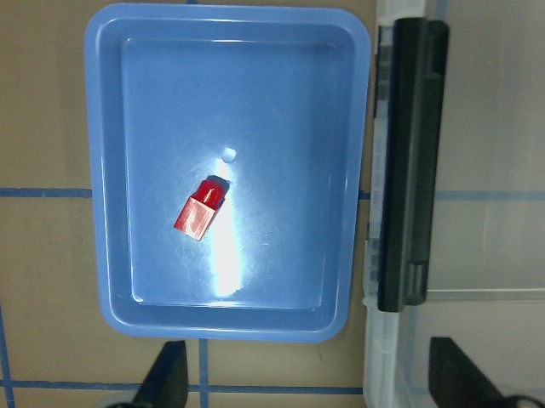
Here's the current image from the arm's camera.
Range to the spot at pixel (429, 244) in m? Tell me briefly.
That's 0.254 meters.

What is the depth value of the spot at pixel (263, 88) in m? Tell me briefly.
Its depth is about 0.395 meters.

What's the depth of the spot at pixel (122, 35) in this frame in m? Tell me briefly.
0.376 meters, roughly.

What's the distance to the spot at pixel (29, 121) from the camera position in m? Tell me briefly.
Depth: 0.408 meters.

